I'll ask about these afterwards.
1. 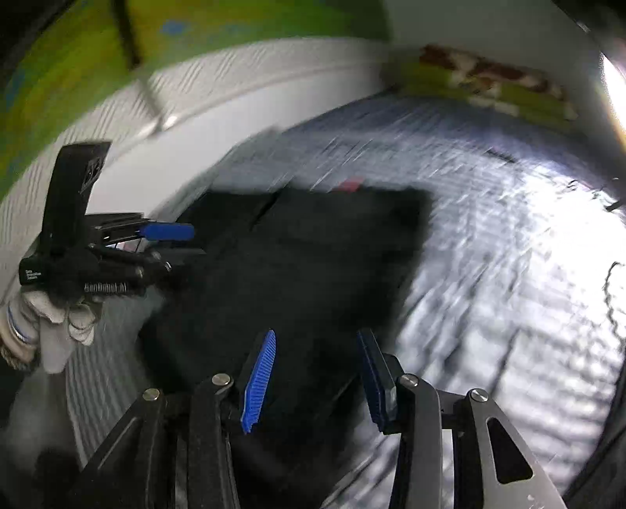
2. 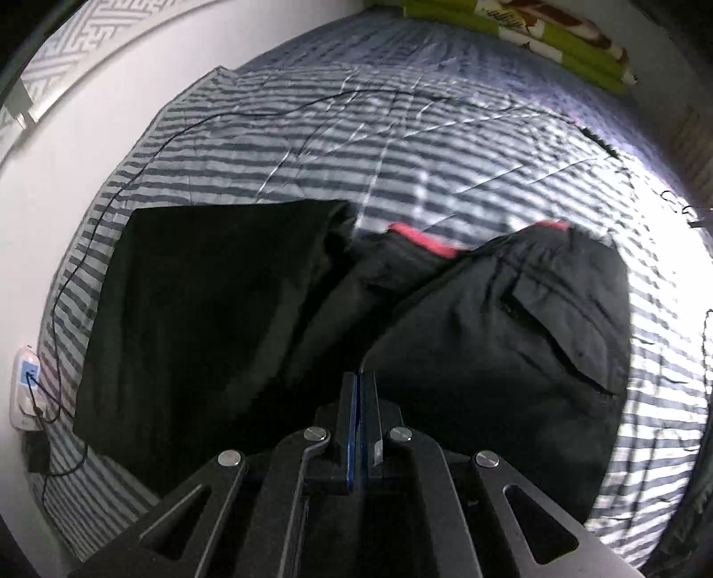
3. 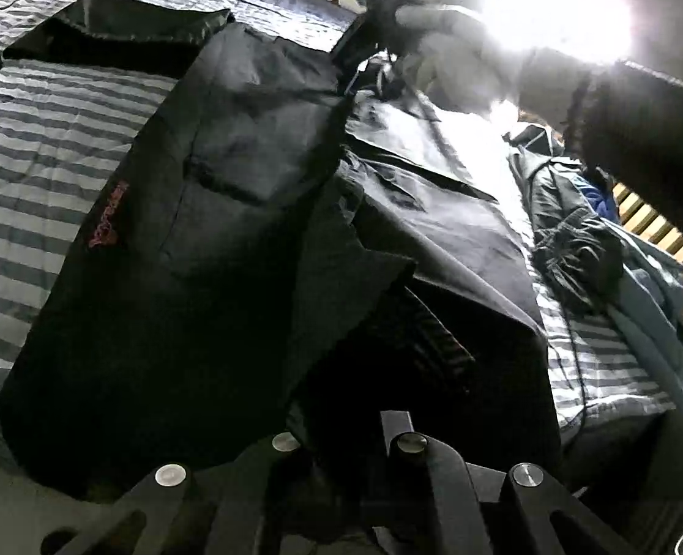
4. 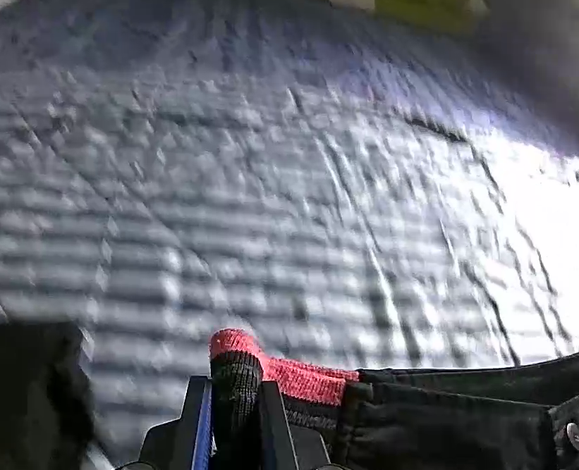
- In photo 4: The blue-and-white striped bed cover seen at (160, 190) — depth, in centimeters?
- Around 29.6 cm.
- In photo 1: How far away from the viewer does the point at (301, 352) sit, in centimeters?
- Depth: 20.9 cm.
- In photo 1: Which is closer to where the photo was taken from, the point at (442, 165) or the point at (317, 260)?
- The point at (317, 260) is the nearer one.
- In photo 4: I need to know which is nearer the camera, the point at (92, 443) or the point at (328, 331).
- The point at (92, 443) is nearer.
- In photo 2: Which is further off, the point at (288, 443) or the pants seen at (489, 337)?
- The pants seen at (489, 337), I'd say.
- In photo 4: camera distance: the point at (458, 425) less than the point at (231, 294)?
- Yep.
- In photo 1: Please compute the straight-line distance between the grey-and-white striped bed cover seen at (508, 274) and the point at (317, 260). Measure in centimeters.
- The distance is about 22.0 cm.
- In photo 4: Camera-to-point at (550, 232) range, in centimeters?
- About 39.3 cm.
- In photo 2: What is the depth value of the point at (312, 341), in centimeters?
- Roughly 15.9 cm from the viewpoint.
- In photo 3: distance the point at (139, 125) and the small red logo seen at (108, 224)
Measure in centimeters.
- It comes to 13.6 cm.
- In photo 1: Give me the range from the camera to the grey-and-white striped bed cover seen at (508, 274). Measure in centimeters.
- It's about 19.6 cm away.
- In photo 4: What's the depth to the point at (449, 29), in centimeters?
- 110.2 cm, roughly.
